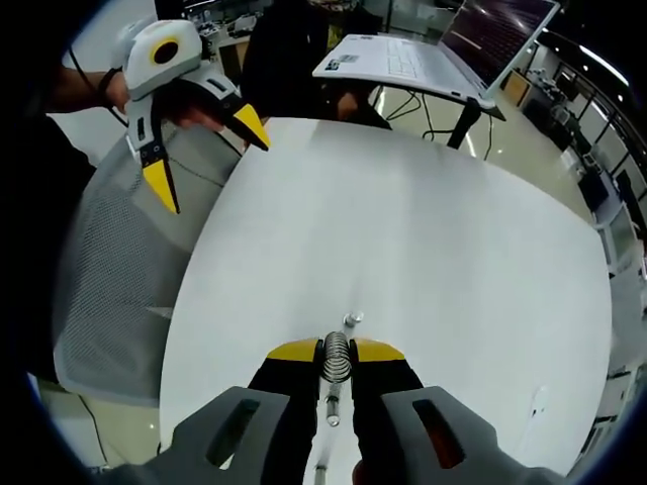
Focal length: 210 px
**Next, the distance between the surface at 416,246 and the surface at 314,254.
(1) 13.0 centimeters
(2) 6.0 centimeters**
1

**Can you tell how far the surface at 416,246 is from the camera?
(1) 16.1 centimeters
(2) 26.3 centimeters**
2

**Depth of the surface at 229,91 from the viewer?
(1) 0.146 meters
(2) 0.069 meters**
1

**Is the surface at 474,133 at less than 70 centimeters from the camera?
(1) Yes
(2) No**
2

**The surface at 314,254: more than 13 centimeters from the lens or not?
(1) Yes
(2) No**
1

